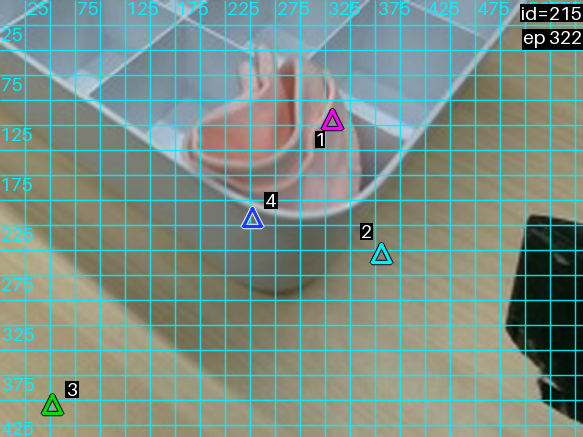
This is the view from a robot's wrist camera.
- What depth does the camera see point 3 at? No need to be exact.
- ~21 cm
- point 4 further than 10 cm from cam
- Yes
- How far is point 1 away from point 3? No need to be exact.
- ~16 cm
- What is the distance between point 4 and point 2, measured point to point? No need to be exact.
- ~10 cm
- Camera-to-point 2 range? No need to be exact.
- ~28 cm
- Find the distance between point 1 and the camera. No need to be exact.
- ~21 cm
